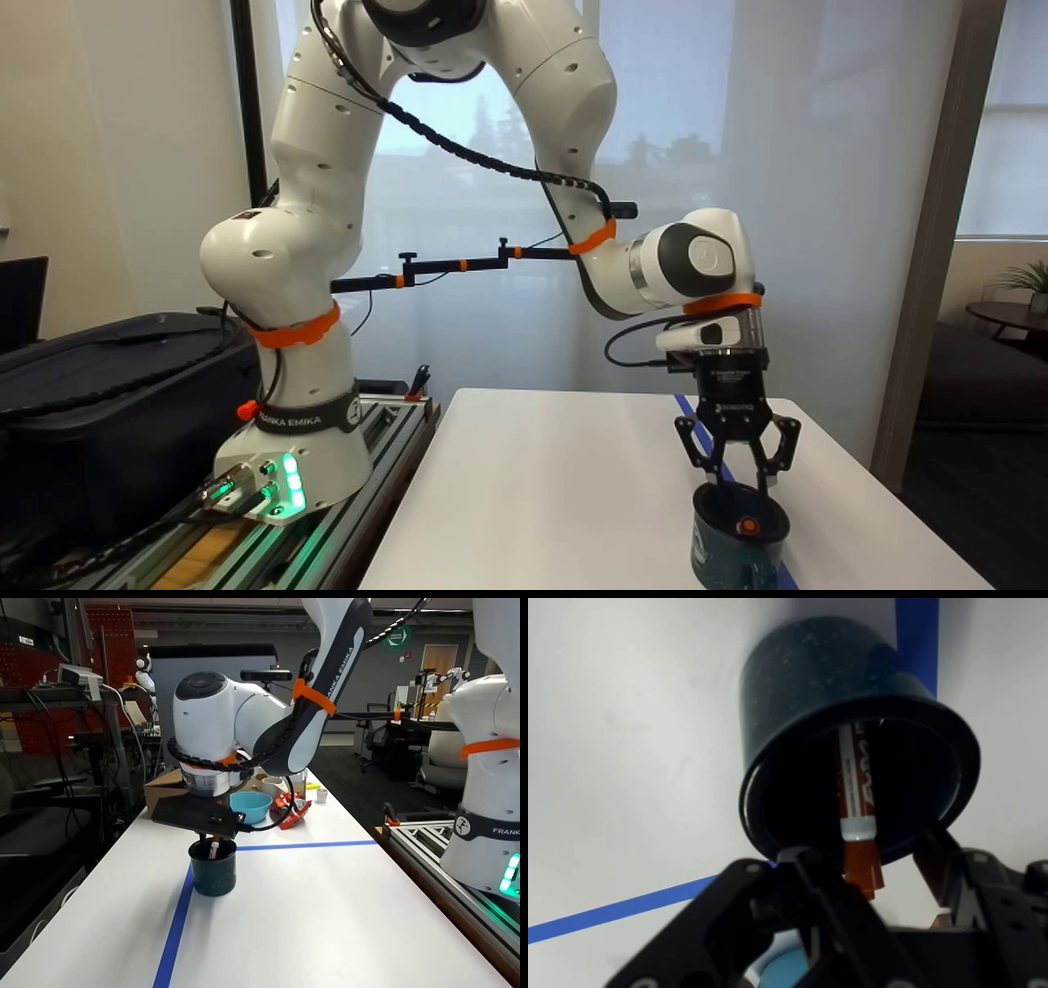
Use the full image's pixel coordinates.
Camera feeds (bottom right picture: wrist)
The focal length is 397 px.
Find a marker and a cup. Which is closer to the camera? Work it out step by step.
Marker: pixel (857, 787), depth ≈ 18.5 cm
Cup: pixel (823, 668), depth ≈ 16.0 cm
Compare the depths: 16.0 < 18.5
Closer to the camera: cup
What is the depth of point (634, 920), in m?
0.367
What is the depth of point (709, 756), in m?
0.257
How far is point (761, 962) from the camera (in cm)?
45.1
